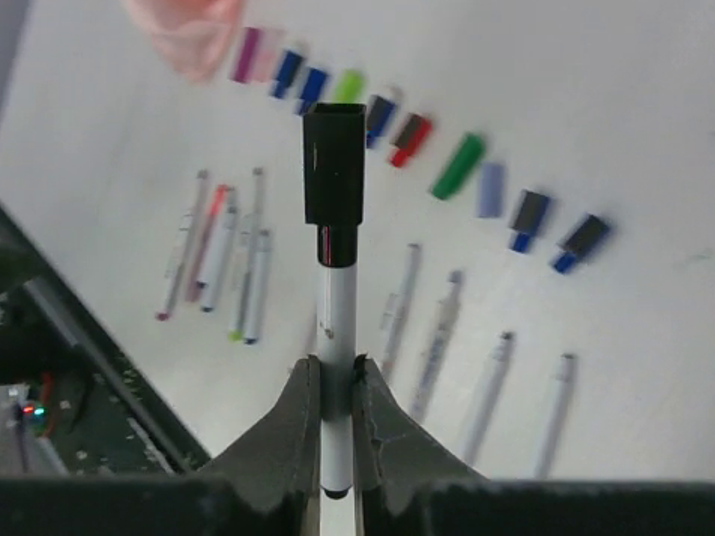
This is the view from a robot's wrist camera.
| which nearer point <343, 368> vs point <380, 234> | point <343, 368> |
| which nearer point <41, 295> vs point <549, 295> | point <549, 295> |
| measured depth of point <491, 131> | 13.6 inches |
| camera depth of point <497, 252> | 13.3 inches |
